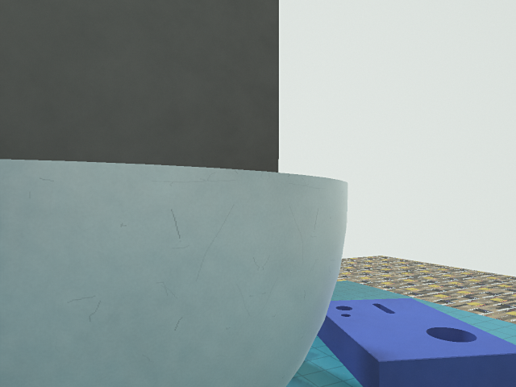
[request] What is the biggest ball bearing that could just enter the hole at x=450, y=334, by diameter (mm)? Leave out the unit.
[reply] 35
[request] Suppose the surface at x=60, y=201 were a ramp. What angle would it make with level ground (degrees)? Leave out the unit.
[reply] 88
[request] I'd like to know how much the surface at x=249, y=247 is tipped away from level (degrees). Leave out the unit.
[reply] 81
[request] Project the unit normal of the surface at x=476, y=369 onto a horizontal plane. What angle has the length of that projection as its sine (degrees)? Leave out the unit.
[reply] 90
